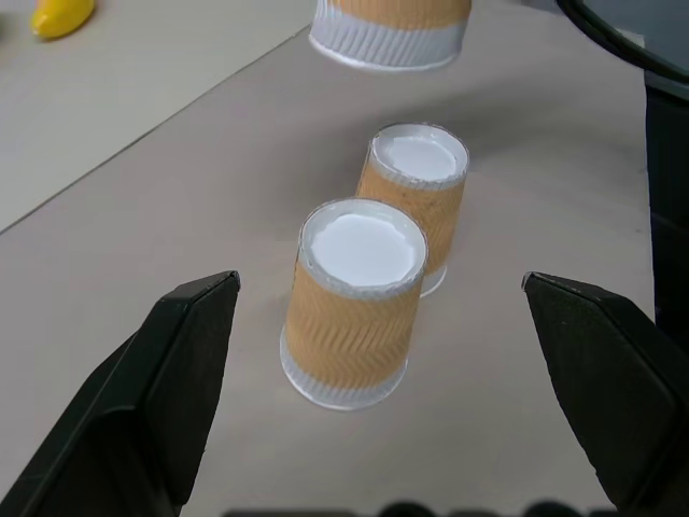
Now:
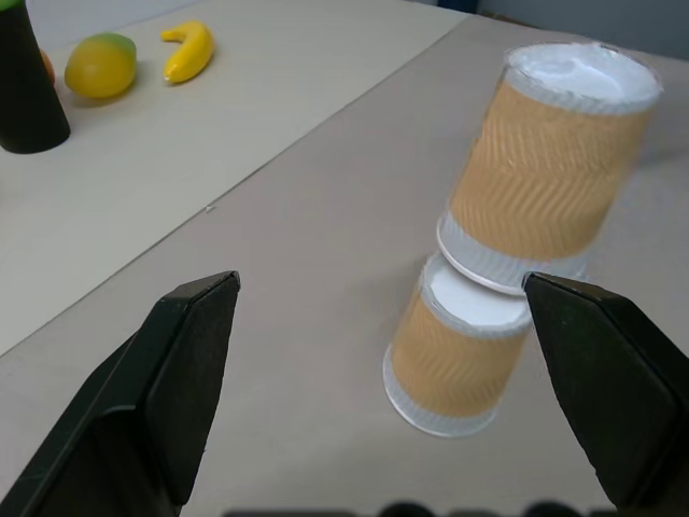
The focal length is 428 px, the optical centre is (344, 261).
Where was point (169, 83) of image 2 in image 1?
[41, 38]
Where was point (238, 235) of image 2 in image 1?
[119, 208]
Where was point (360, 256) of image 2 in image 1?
[257, 223]
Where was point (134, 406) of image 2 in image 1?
on the gripper
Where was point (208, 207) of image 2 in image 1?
[84, 178]
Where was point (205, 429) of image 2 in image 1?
on the gripper
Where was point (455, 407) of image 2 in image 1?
[352, 377]
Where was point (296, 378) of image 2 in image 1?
hidden
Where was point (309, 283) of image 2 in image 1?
[199, 256]
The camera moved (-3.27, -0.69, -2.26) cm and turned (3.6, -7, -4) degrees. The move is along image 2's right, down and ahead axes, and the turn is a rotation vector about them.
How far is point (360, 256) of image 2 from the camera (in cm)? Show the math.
Match in image 1: (257, 223)
Lens distortion: small
With the camera's turn undone = (257, 223) rotated by (-3.6, 7, 4) degrees = (312, 246)
Parallax in x = 312 - 360 = -48 px
Pixels from centre = 312 - 344 = -32 px
Depth = (focal length · move right - pixels from centre · move ahead) / parallax = (428 · (-3.27) - (-32) · (-2.26)) / (-48) = (-1399.56 - 72.32) / (-48) = -1471.88 / (-48) = 30.7 cm
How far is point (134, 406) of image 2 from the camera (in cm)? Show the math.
Match in image 1: it moves with the camera, so can't triangulate
Depth ≈ 5.8 cm
